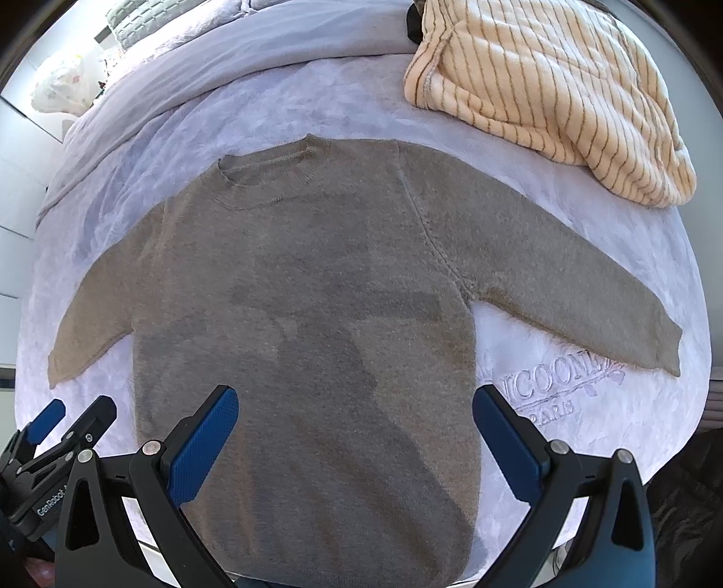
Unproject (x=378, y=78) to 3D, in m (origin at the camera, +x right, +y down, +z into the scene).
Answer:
(0.038, -0.352, 0.315)

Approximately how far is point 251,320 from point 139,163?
17.32 inches

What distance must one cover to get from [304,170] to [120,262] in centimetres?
31.0

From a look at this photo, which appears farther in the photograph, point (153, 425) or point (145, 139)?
point (145, 139)

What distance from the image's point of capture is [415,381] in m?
0.232

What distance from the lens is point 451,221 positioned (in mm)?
253

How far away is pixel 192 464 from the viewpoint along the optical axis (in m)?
0.068

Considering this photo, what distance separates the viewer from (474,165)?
0.266 metres

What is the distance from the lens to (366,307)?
25.4 centimetres

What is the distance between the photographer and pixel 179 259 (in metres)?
0.295

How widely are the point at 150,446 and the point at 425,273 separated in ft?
0.793

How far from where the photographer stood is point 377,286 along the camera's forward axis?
10.09 inches

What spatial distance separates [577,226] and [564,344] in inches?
5.89

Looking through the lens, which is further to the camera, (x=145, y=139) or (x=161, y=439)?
(x=145, y=139)

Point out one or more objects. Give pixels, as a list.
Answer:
- cream striped blanket (542, 91)

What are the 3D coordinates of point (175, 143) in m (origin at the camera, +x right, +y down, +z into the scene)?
(-0.315, -0.291, 0.348)

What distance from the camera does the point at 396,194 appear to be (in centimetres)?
26.7

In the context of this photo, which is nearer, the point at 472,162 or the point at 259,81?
the point at 472,162
